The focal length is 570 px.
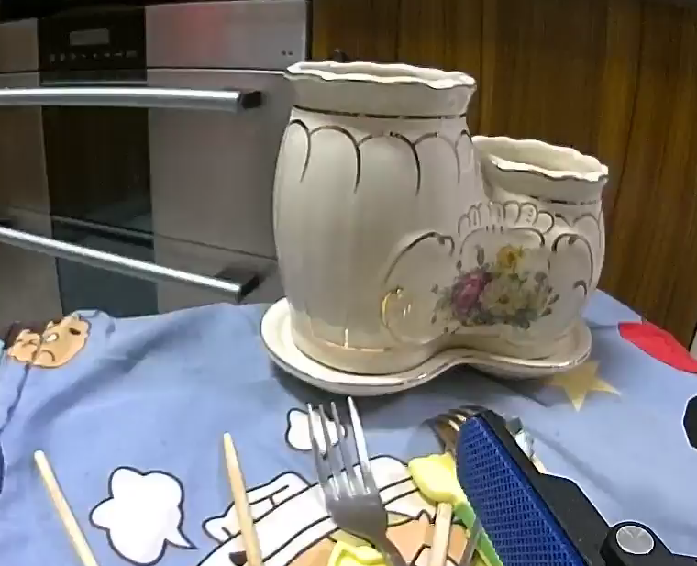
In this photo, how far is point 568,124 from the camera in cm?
48.0

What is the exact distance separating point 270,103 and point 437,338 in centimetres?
38.3

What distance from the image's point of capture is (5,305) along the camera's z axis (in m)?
0.84

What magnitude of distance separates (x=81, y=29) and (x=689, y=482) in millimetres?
739

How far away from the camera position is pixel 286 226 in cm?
24.3

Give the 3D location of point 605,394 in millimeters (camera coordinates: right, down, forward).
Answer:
(146, 61, 288)

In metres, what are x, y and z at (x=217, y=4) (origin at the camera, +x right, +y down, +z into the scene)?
(-0.128, -0.297, 0.536)

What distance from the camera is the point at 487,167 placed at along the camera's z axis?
251 millimetres

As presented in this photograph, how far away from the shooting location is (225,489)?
20.9 cm

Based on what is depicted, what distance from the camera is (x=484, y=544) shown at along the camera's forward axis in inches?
7.62

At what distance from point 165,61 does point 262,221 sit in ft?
0.71

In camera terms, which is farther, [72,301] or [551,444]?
[72,301]

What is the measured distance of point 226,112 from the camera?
0.58m

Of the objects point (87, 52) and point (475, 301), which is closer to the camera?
point (475, 301)

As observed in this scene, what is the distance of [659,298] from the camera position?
0.51 meters

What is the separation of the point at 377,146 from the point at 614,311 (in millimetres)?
268

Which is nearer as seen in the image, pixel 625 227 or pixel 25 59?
pixel 625 227
